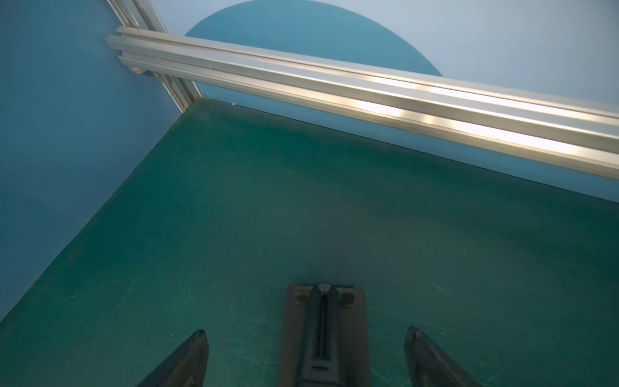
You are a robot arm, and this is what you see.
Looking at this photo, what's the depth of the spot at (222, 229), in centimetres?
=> 24.0
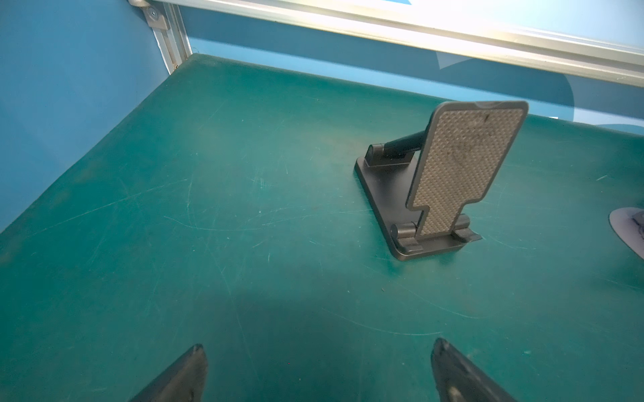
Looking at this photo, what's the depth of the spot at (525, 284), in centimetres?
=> 18.5
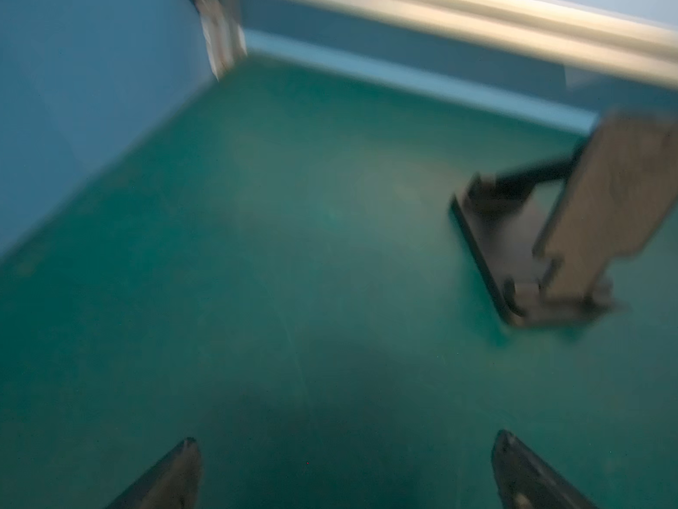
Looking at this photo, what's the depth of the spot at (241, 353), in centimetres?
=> 15.5
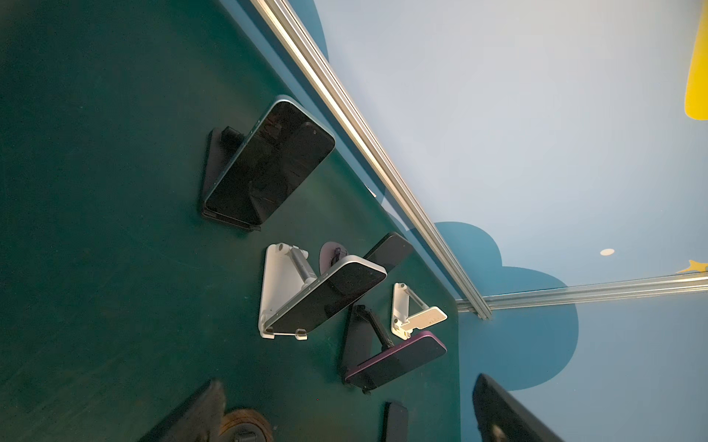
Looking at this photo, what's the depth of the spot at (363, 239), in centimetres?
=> 51.1
